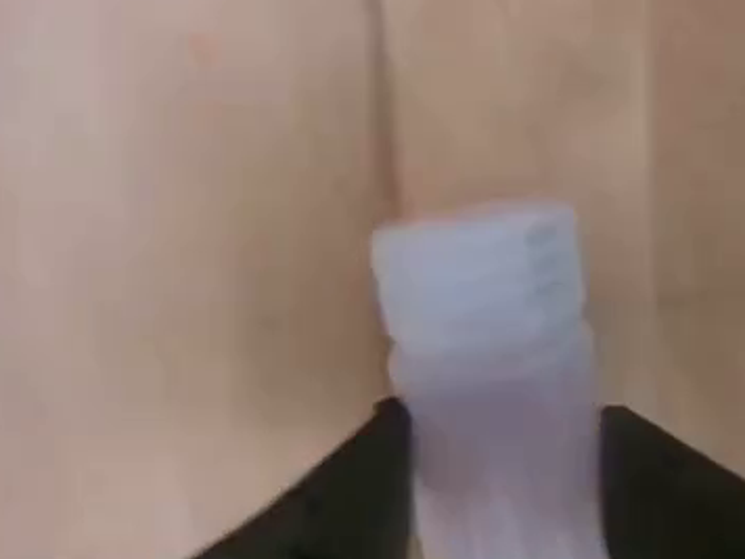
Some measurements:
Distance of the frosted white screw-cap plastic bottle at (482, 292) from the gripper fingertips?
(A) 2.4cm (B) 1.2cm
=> A
